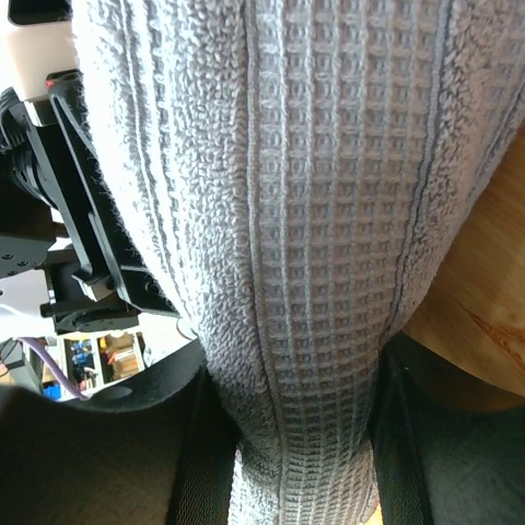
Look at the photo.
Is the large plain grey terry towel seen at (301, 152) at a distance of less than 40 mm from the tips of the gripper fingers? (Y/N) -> N.
